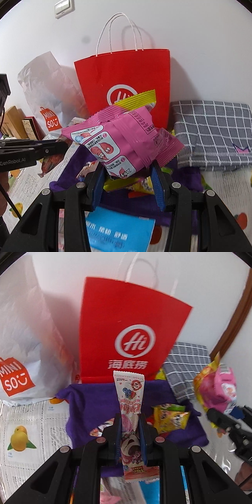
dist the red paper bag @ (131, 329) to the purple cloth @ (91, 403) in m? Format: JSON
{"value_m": 0.194}
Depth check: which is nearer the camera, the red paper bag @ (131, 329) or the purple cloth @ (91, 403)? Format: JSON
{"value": "red paper bag"}
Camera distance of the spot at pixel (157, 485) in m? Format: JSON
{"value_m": 0.133}
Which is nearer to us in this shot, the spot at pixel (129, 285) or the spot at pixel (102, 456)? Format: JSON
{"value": "spot at pixel (102, 456)"}
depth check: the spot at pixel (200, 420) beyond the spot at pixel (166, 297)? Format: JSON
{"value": true}
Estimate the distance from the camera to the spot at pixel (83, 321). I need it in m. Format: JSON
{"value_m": 0.172}
